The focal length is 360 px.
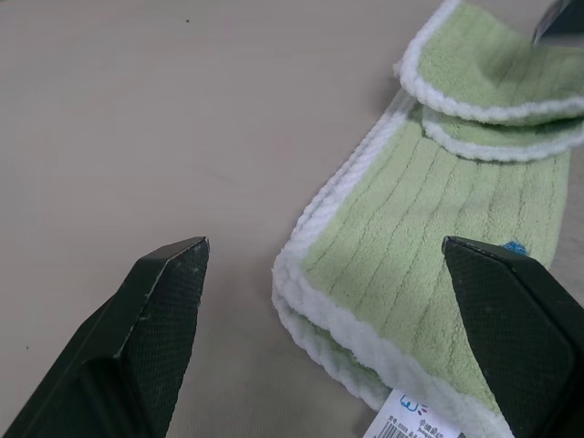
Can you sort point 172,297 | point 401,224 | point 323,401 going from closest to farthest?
point 172,297 < point 323,401 < point 401,224

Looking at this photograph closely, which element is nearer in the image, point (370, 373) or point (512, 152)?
point (370, 373)

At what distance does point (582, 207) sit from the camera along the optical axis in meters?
0.19

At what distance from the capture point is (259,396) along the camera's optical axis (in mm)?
135

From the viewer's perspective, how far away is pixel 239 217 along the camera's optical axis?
0.635 feet

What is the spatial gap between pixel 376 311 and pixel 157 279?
0.342 feet

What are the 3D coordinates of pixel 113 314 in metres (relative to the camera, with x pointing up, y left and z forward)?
(-0.016, 0.031, 0.063)

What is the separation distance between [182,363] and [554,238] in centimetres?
18.4

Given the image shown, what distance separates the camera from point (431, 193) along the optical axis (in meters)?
0.20

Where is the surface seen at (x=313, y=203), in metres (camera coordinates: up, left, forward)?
(0.010, -0.011, 0.194)

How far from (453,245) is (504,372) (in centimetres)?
3.5

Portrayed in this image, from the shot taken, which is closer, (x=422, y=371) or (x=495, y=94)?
(x=422, y=371)

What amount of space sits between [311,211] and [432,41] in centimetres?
14.5

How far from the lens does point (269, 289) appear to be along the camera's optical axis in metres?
0.16

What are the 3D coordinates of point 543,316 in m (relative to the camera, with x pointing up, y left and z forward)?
(-0.017, -0.044, 0.062)

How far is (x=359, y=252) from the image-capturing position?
0.558 feet

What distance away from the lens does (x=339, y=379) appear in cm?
13.6

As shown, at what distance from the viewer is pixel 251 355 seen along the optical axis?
143mm

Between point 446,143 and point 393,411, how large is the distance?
0.508 feet

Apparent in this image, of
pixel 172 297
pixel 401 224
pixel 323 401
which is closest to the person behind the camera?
pixel 172 297

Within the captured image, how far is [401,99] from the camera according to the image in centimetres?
25.3

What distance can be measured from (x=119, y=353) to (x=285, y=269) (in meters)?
0.11

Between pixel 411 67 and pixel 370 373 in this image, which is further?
pixel 411 67
